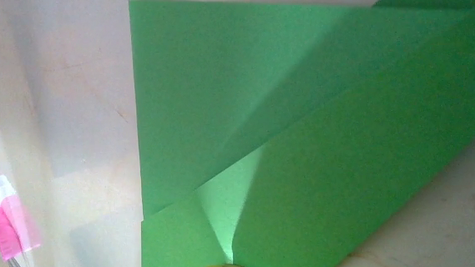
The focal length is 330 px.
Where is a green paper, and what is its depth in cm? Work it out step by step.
Pixel: (331, 178)
Opposite edges: (298, 122), (371, 232)
Size in the image = sqrt((371 - 298)^2 + (232 - 122)^2) = 132 px
Actual size ≈ 2.4 cm
Distance = focal length * actual size / size in the image = 330 * 2.4 / 132 = 6.0 cm
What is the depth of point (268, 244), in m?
0.08
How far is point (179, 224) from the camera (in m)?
0.10
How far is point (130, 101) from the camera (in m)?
0.11
